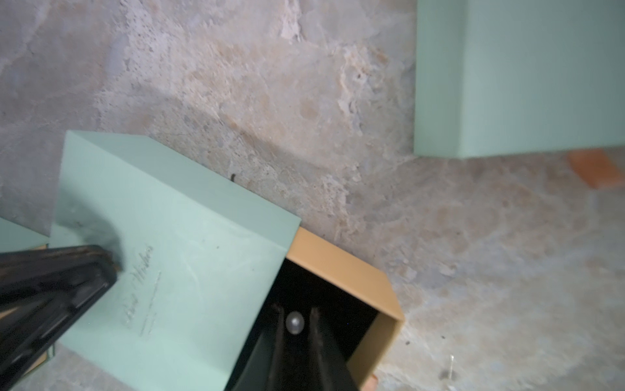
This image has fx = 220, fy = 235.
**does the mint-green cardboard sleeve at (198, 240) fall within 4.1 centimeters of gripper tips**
No

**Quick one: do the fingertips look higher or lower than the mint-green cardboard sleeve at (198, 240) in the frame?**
Lower

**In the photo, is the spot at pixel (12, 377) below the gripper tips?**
Yes

